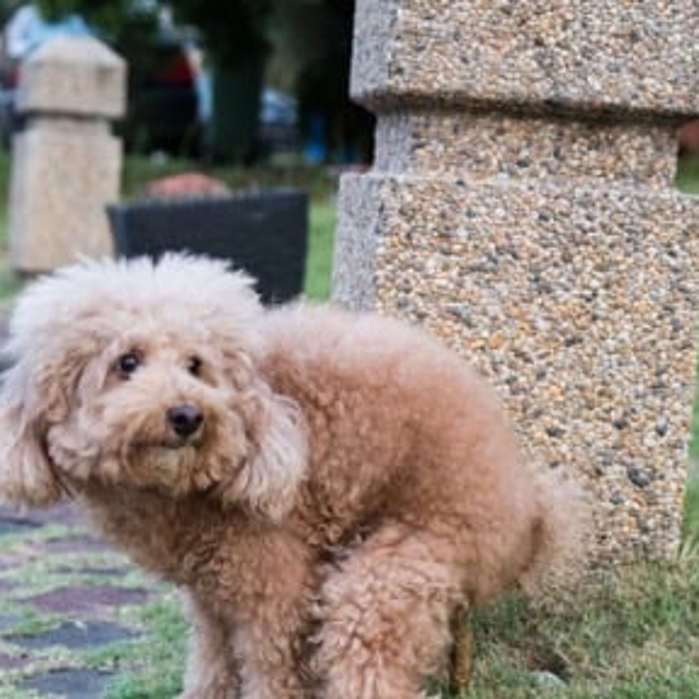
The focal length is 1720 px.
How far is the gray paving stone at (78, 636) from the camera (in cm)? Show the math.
Opposite edges: (8, 638), (131, 633)
Real size: about 31.6 cm
Size in the image = sqrt((131 - 8)^2 + (638 - 633)^2) = 123 px
Depth = focal length * real size / size in the image = 1720 * 31.6 / 123 = 441.9 cm
